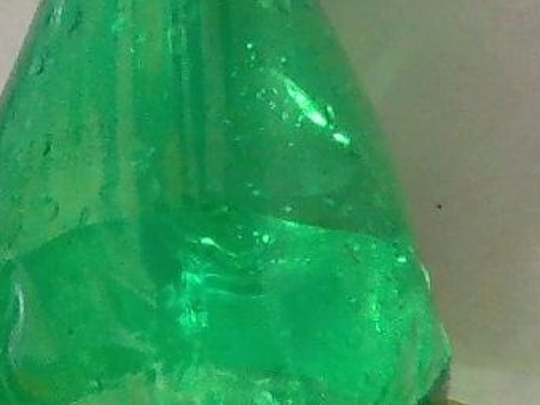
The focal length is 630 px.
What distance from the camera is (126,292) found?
0.059m

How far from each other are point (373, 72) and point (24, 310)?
2.23 inches

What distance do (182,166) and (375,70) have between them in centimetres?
3.9

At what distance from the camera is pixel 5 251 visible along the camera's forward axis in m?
0.061

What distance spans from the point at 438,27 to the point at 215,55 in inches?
1.45

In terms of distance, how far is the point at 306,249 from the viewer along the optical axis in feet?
0.211

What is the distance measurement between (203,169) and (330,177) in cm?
1.5

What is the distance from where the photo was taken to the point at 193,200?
0.199 feet

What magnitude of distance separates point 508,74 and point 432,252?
28 millimetres

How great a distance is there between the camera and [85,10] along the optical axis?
6.3cm

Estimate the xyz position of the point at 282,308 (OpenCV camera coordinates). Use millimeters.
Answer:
(1, 10, 61)

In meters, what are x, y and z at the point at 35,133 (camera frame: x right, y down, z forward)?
(-0.025, -0.007, 0.063)

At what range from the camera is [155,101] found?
0.061 metres

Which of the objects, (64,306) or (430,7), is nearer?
(64,306)

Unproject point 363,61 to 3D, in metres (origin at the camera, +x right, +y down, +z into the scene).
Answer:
(0.013, -0.020, 0.089)

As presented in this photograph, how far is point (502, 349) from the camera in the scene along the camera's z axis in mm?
103

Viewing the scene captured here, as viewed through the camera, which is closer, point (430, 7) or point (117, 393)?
point (117, 393)

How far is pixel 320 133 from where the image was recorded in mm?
69

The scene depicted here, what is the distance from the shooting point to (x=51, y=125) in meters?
0.063
